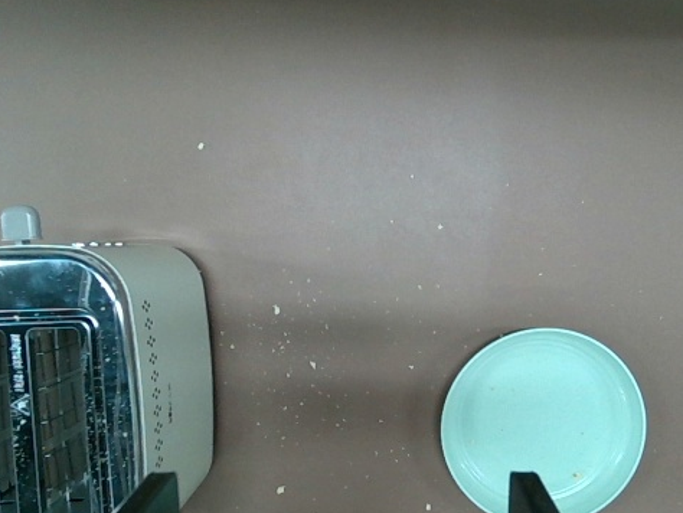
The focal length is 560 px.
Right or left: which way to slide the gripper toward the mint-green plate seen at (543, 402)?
right
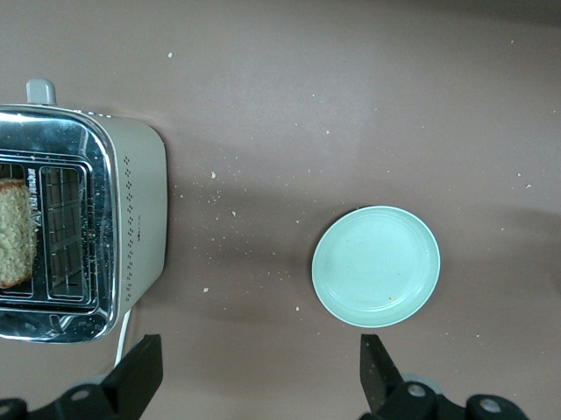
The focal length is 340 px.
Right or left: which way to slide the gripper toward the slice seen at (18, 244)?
left
